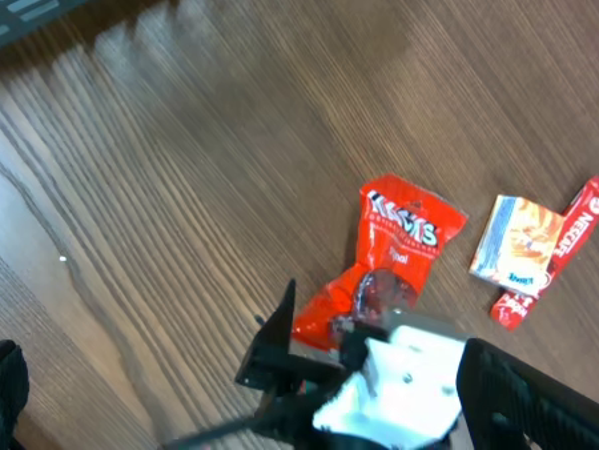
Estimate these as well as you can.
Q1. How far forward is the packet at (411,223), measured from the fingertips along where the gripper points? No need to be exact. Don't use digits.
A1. twenty-three centimetres

